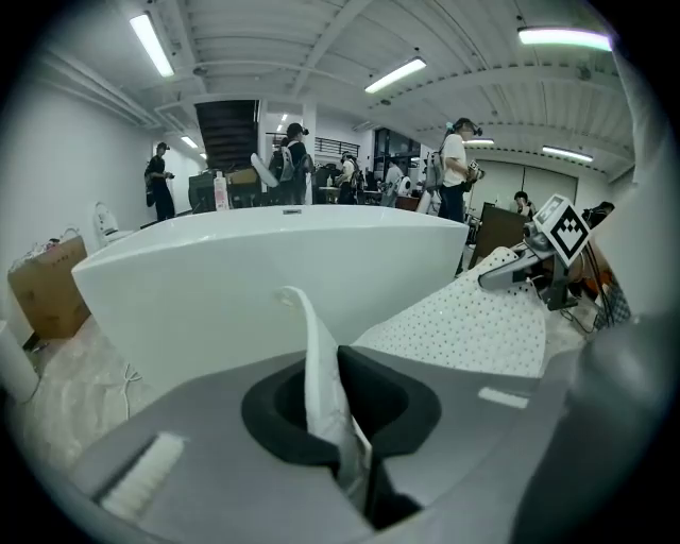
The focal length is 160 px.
Operator: Point to the big white bathtub, then give the depth in metres.
Robot: column 245, row 288, 0.33 meters
Operator: Need to know the nearer one: the point at column 440, row 228 or the point at column 255, row 158. Tell me briefly.
Robot: The point at column 440, row 228.
Operator: What depth does the camera see the point at column 288, row 184 at? Tell me briefly.
Robot: About 1.69 meters.
